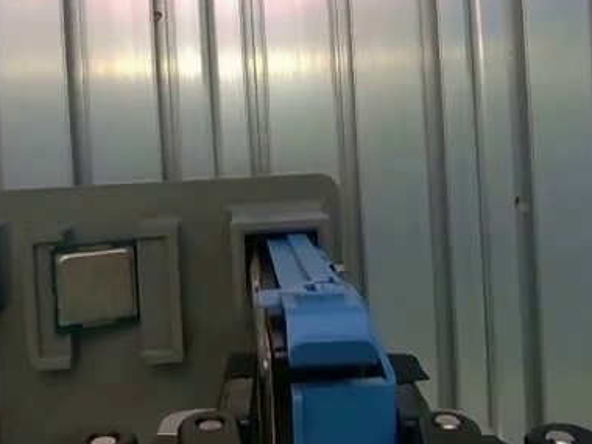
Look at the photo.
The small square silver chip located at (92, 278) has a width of 3.3 centimeters.
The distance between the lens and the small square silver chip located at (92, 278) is 25.8 centimeters.
